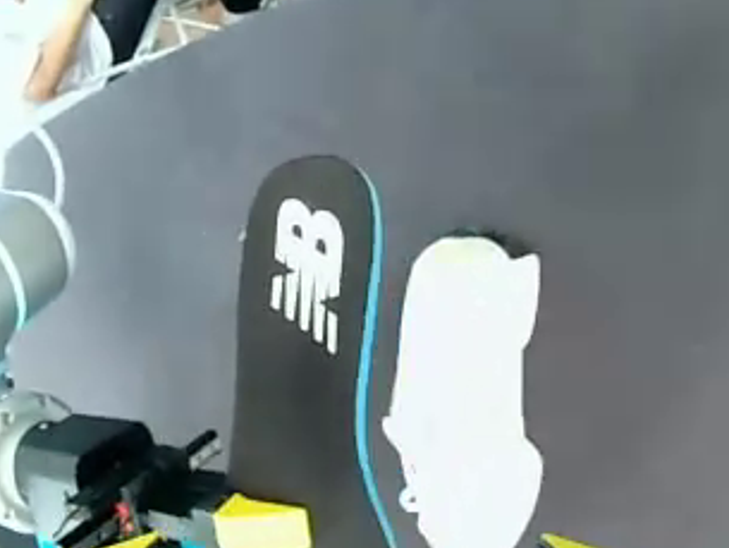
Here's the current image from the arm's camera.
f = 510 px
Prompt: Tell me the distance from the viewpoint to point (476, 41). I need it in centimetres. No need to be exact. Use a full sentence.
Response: The z-distance from the camera to point (476, 41) is 42 cm.

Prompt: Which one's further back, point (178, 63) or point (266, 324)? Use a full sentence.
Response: Checking point (178, 63) against point (266, 324), the farther from the camera turns out to be point (178, 63).

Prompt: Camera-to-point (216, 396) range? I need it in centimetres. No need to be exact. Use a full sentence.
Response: From the lens, point (216, 396) is about 57 cm away.

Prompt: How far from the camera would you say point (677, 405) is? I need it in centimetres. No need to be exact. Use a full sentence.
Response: The z-distance from the camera to point (677, 405) is 35 cm.

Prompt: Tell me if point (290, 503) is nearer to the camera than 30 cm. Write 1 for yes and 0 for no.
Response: 1

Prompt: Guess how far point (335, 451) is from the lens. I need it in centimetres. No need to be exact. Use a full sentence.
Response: Looking through the camera, point (335, 451) is about 19 cm away.

